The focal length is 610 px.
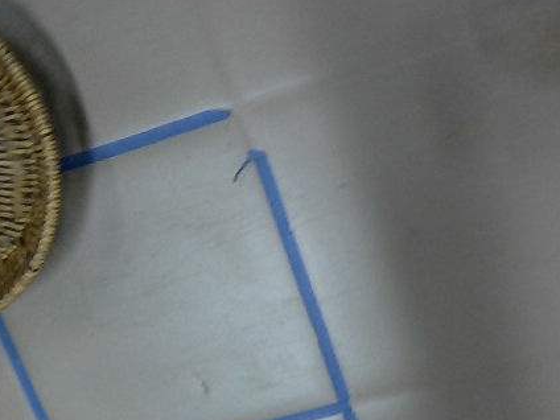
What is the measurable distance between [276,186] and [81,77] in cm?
16.2

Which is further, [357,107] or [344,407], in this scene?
[344,407]

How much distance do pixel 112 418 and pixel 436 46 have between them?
38.7 centimetres

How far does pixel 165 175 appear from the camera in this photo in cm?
46.8

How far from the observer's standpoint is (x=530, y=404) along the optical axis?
457 millimetres

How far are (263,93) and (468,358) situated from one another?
25.4cm

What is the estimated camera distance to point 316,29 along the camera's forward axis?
0.437 meters

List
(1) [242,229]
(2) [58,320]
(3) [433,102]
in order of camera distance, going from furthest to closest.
1. (2) [58,320]
2. (1) [242,229]
3. (3) [433,102]

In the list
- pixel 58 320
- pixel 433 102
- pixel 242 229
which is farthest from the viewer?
pixel 58 320

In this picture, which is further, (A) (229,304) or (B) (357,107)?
(A) (229,304)

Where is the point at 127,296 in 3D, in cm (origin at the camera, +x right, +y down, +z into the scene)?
(-11.9, 6.8, 48.9)

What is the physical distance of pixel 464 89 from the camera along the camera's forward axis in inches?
16.89

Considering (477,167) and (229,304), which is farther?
(229,304)

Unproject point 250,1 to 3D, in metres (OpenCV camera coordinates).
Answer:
(-0.020, -0.146, 0.441)

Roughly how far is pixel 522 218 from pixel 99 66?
0.328 meters

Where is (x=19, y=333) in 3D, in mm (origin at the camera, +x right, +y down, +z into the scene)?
(-209, 100, 508)

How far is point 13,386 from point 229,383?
7.07 inches

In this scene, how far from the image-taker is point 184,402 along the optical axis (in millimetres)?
498

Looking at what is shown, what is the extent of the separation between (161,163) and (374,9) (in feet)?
0.623

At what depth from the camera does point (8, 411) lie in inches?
20.55

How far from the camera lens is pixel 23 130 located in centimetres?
46.1

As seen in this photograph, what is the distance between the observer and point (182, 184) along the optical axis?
18.42 inches

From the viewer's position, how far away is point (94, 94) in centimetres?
46.5
